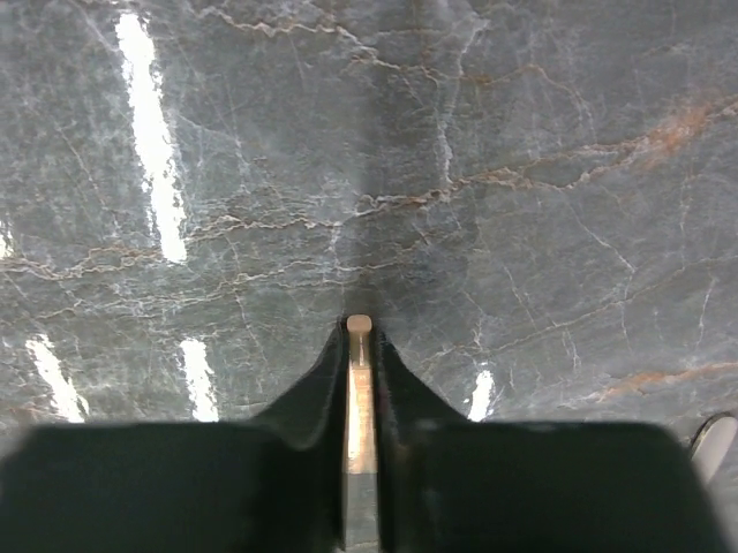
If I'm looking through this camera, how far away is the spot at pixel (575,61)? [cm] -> Estimated at 10.9 centimetres.
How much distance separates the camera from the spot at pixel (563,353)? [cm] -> Roughly 16.4 centimetres from the viewpoint.
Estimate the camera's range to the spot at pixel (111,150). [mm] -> It's about 113 millimetres away.
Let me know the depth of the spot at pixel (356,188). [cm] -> The depth is 12.3 centimetres.
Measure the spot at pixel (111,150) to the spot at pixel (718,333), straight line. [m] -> Best guess: 0.208 metres.
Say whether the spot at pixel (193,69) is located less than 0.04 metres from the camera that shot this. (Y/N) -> N
